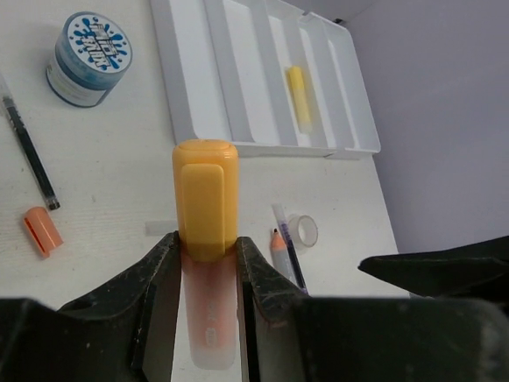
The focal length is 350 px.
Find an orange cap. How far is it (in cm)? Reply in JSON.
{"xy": [40, 227], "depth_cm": 29.9}
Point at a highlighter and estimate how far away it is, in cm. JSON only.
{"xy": [204, 164], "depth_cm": 11.7}
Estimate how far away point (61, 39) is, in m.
0.30
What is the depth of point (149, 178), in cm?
39.6
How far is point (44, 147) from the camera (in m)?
0.33
